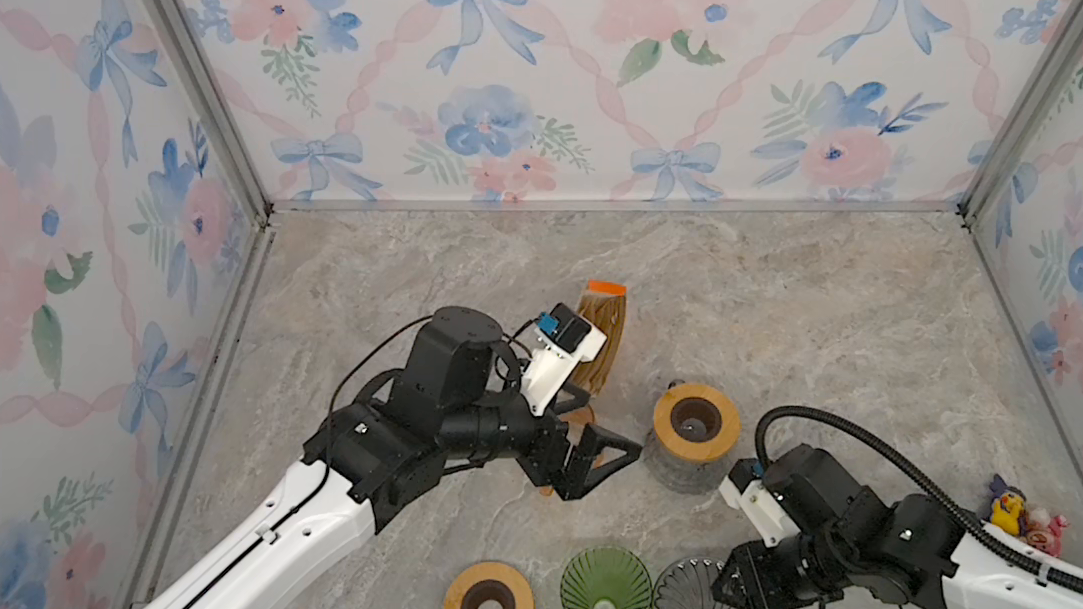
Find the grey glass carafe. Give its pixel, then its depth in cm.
(681, 474), 89.7 cm
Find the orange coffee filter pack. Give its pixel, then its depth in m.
(603, 305), 1.010 m
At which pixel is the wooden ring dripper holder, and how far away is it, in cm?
(714, 447), 85.4 cm
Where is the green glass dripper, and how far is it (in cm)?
(606, 593), 83.2 cm
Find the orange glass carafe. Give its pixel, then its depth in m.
(578, 424), 0.641 m
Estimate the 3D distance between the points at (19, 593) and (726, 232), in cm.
100.8
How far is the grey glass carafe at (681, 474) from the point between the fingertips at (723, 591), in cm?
14.4
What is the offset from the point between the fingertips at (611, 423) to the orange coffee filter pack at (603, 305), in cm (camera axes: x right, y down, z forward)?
0.4, -10.6, 28.9
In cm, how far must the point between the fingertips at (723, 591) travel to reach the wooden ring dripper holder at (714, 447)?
15.2
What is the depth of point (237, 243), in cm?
123.1
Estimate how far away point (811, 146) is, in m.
1.20
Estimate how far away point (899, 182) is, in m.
1.27
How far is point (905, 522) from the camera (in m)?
0.60
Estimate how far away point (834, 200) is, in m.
1.29
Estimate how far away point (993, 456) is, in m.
0.96
